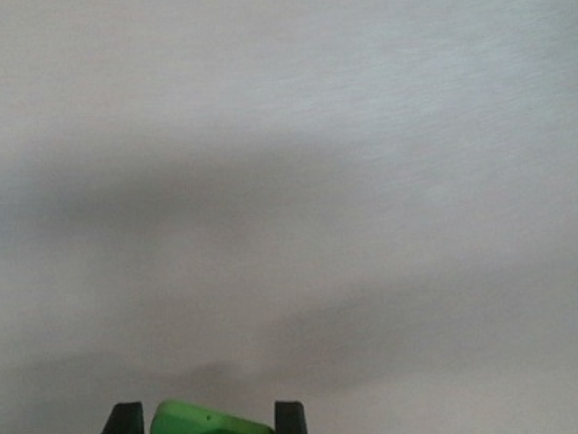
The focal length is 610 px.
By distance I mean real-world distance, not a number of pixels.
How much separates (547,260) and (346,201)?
0.069 m

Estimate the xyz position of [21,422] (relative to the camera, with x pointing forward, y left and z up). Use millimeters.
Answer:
(208, 95, -73)

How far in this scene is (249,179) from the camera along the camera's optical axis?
200 millimetres

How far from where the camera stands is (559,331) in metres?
0.208

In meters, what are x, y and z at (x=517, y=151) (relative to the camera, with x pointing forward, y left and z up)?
(0.201, -0.074, 0.021)

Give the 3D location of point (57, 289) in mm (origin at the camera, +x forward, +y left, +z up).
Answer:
(202, 79, -25)

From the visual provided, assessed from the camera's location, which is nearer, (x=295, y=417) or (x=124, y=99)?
(x=295, y=417)

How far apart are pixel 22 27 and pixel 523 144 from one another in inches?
6.60

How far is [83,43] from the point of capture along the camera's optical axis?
193 mm

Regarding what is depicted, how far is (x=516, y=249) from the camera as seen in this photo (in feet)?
0.671

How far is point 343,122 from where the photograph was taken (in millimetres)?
198

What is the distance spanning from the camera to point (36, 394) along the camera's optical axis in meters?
0.207

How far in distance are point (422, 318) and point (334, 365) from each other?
0.033 metres

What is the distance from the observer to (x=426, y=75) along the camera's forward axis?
197 mm

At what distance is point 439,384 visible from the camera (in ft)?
0.686

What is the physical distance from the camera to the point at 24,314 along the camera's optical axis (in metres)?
0.203

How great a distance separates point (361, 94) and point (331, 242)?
0.049 m

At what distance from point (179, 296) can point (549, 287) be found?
0.123m

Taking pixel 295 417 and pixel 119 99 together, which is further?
pixel 119 99

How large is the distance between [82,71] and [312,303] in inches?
4.26
